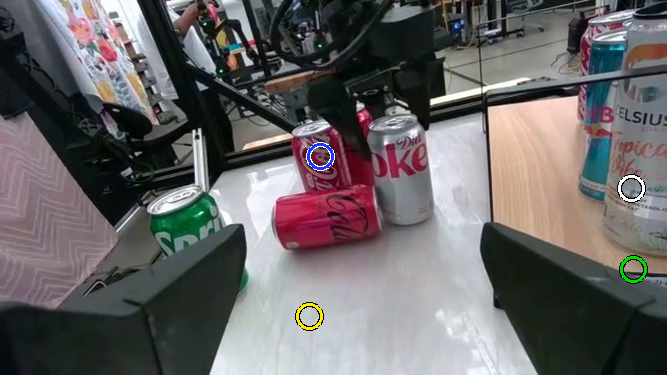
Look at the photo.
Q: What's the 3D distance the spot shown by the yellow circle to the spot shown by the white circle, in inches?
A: It comes to 10.7 inches.
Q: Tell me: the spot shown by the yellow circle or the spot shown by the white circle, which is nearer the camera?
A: The spot shown by the white circle is closer to the camera.
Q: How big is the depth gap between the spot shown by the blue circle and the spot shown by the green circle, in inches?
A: The spot shown by the blue circle sits 7.5 inches further back.
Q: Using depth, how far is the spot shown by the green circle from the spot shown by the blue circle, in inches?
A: I get 12.0 inches.
